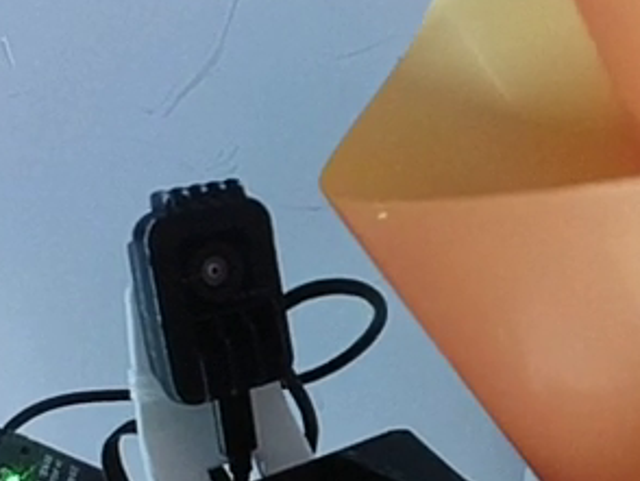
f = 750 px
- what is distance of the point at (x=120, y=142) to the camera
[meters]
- 0.581 meters
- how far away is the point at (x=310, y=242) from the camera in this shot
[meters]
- 0.570 meters
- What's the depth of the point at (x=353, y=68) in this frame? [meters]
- 0.552 meters
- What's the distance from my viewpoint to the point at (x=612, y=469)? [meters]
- 0.066 meters
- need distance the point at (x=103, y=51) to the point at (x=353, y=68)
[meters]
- 0.202 meters
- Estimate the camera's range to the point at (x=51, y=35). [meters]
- 0.578 meters
